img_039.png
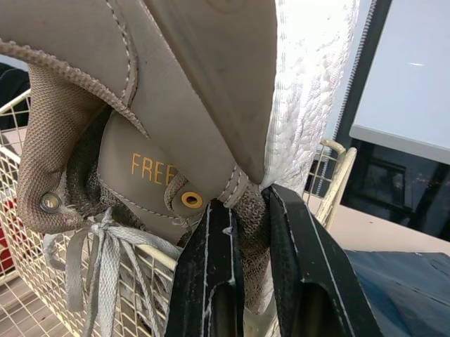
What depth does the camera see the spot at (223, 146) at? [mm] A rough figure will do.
about 71 millimetres
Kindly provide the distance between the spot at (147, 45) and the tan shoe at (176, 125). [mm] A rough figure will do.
about 19 millimetres
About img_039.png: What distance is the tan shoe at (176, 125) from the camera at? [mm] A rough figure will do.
about 67 millimetres
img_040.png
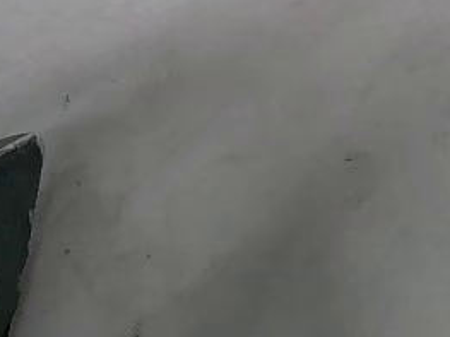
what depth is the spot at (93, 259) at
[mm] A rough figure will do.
about 102 millimetres
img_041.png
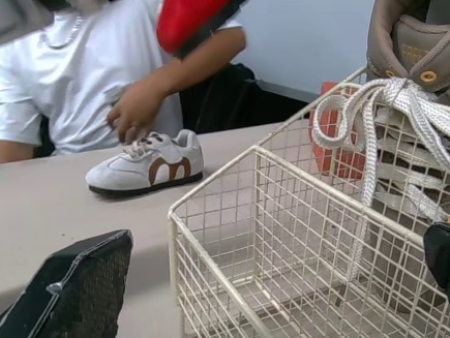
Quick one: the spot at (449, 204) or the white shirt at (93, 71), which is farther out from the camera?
the white shirt at (93, 71)
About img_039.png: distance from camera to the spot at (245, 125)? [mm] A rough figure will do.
about 76 millimetres
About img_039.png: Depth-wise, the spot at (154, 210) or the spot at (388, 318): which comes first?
the spot at (154, 210)
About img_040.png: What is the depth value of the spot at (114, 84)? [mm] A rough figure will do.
about 121 millimetres
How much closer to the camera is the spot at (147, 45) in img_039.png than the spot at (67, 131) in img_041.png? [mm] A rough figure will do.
845 millimetres
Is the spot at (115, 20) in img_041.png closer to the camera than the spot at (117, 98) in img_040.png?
no
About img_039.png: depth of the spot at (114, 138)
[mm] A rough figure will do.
about 110 millimetres
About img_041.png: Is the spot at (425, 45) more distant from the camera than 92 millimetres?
yes
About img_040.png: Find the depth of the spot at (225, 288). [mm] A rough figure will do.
about 98 millimetres
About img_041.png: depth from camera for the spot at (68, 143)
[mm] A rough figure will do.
about 910 millimetres
